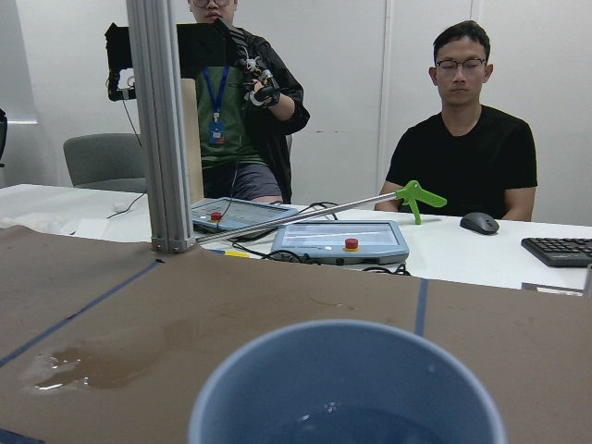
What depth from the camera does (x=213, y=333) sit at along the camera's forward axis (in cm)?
47.3

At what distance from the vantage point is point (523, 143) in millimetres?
1373

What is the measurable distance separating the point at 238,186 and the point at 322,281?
1056 millimetres

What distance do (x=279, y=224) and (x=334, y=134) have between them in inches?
61.68

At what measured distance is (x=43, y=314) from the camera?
0.51m

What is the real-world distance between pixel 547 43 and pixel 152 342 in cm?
237.9

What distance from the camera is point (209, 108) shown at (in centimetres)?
166.7

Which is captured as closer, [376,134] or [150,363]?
[150,363]

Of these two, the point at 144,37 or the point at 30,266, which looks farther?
the point at 30,266

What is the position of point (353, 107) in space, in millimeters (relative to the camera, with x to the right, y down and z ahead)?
(324, -646, 2447)

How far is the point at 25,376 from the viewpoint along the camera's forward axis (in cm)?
40.1

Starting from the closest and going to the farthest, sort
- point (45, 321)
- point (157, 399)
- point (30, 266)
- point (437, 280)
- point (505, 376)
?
1. point (157, 399)
2. point (505, 376)
3. point (45, 321)
4. point (437, 280)
5. point (30, 266)

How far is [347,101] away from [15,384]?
90.00 inches

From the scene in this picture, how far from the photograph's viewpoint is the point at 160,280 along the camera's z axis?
23.77 inches

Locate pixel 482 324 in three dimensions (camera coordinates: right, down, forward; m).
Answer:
(0.213, 0.119, 0.491)

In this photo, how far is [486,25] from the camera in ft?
7.07

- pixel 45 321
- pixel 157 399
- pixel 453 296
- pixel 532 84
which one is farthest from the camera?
pixel 532 84

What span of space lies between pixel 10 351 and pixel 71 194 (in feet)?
4.12

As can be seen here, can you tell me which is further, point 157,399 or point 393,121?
point 393,121

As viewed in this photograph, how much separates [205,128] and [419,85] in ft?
4.15

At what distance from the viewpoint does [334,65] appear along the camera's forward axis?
2.42 metres

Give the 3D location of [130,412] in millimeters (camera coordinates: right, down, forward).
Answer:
(-139, 160, 357)

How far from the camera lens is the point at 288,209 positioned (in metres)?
1.21
